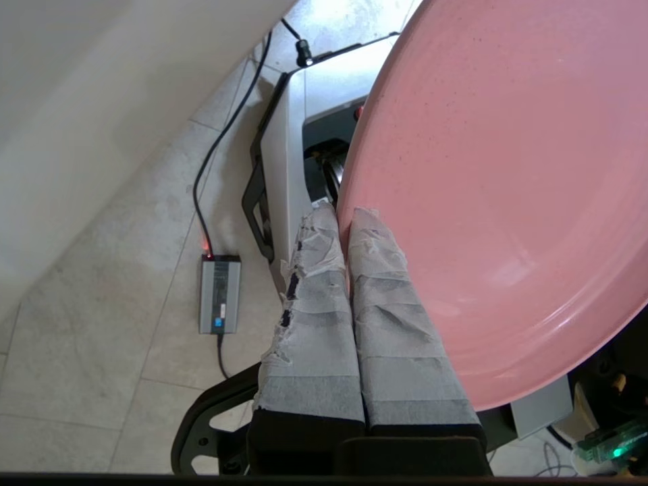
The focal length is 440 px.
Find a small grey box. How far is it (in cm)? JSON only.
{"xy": [222, 267], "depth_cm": 112.5}
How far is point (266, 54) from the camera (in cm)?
102.0
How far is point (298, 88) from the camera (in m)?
0.856
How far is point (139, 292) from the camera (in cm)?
113.9
